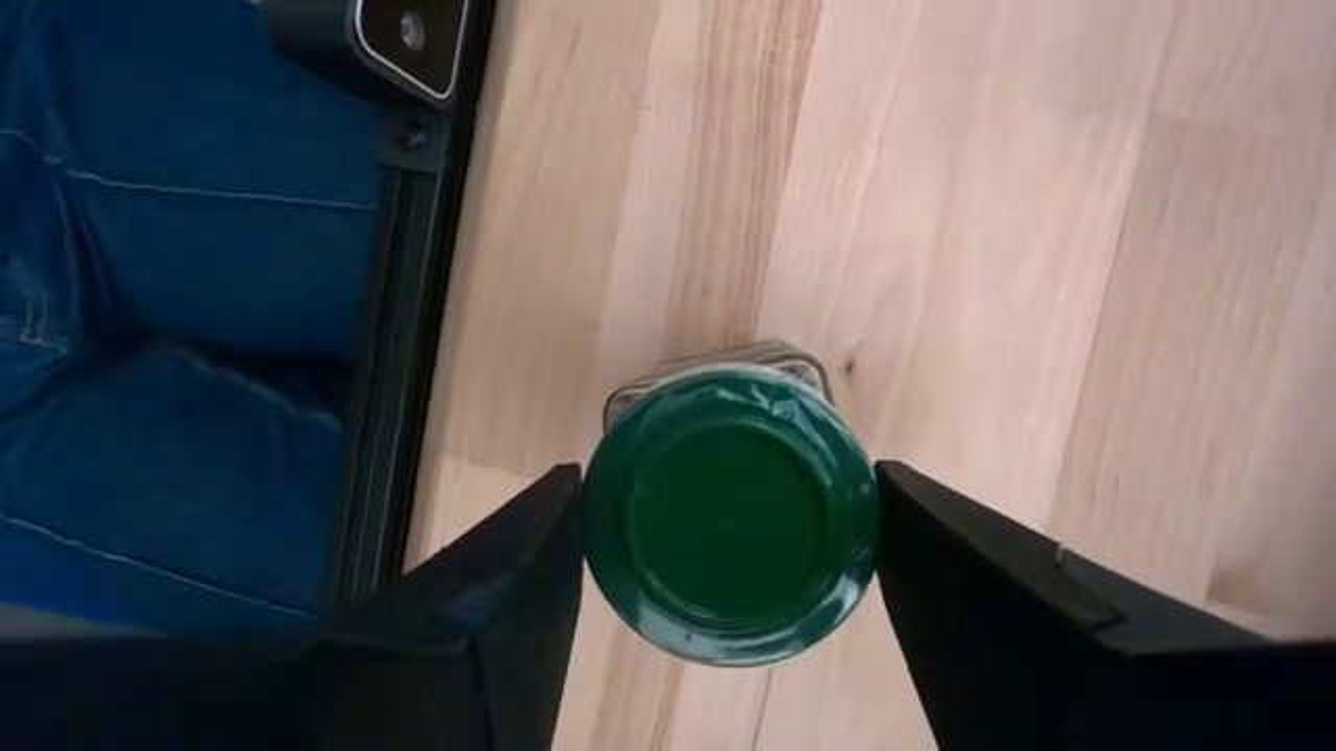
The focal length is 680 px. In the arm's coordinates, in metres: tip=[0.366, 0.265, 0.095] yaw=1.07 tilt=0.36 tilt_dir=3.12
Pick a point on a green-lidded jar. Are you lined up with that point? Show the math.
Green-lidded jar: pixel (731, 487)
Where the gripper would land: (734, 491)
Offset right in the picture ≈ 0.000 m
Offset up in the picture ≈ 0.004 m
Picture right, in the arm's axes = (cos(yaw), sin(yaw)) = (cos(1.07), sin(1.07)) = (0.480, 0.877)
Picture up, in the arm's axes = (-sin(yaw), cos(yaw)) = (-0.877, 0.480)
Move = offset right × picture right + offset up × picture up = 0.000 × (0.480, 0.877) + 0.004 × (-0.877, 0.480) = (-0.004, 0.002) m
Target = tip + move = (0.366, 0.265) + (-0.004, 0.002) = (0.362, 0.267) m
Distance to move = √((-0.004)² + 0.002²) = 0.004 m
Lined up (within 0.02 m)? 0.004 < 0.02, so yes
